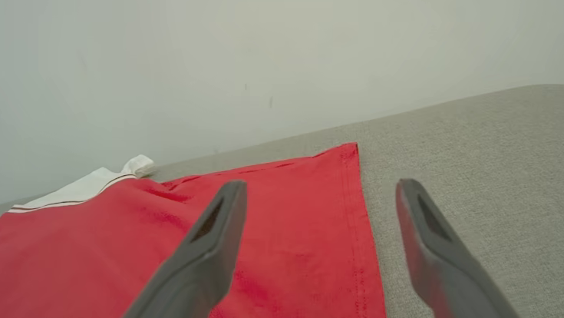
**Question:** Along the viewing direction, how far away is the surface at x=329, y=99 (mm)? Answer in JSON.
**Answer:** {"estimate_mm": 630}

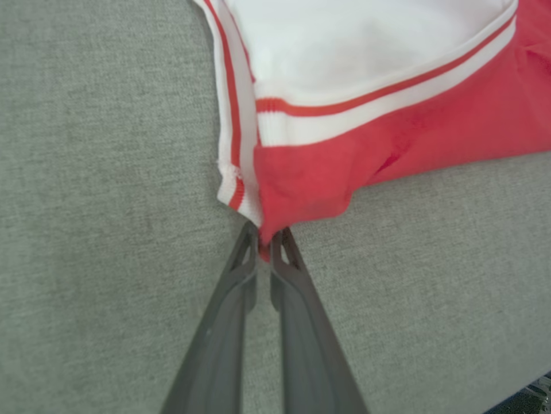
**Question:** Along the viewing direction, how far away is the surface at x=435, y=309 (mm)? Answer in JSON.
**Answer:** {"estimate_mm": 127}

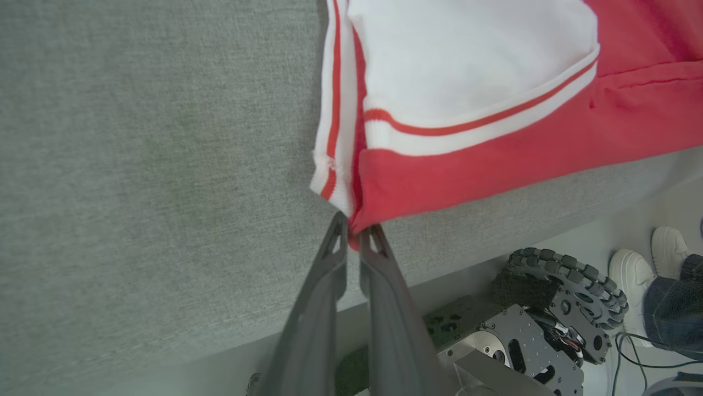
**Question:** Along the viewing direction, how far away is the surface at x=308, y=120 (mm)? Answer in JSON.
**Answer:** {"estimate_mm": 114}

